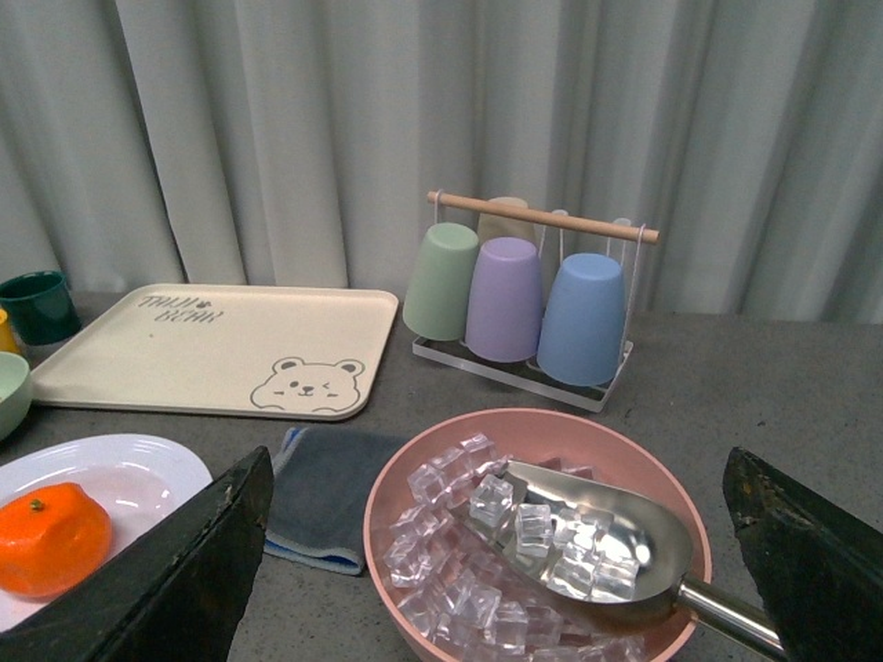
Query: Is the orange at pixel (57, 534)'s pixel x-coordinate greater than half the image width?
Result: no
Query: Along the camera's left-right direction, which way would the metal spoon at pixel (645, 530) have to move to get closer to the orange at pixel (57, 534): right or left?
Result: left
